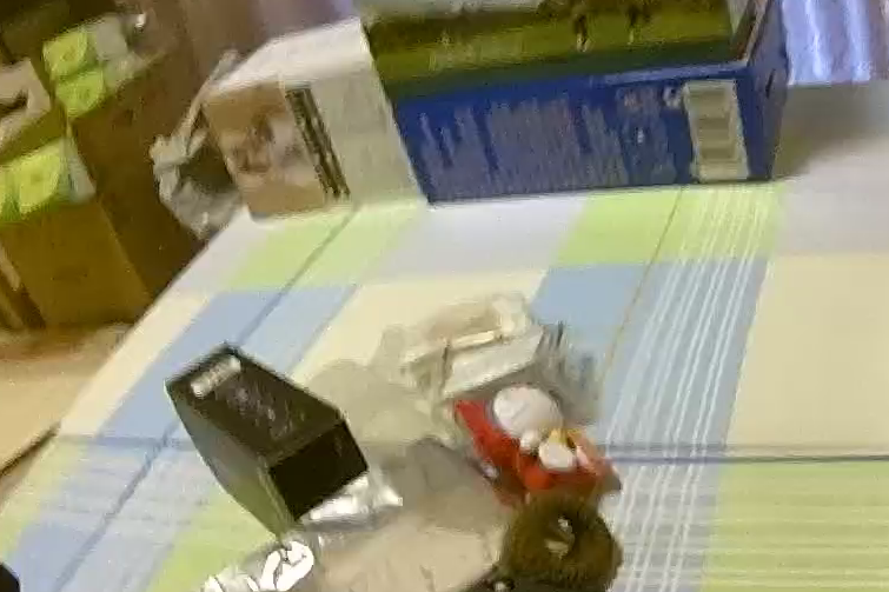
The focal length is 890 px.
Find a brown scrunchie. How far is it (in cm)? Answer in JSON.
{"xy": [563, 539], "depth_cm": 38.5}
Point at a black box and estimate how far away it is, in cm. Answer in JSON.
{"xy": [267, 434], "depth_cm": 38.7}
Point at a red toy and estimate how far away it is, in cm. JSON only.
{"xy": [531, 443], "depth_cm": 40.5}
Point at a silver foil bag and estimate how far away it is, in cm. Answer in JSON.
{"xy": [344, 559], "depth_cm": 35.0}
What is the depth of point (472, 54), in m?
0.607
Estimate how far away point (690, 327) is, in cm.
50.1
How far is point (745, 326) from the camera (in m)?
0.491
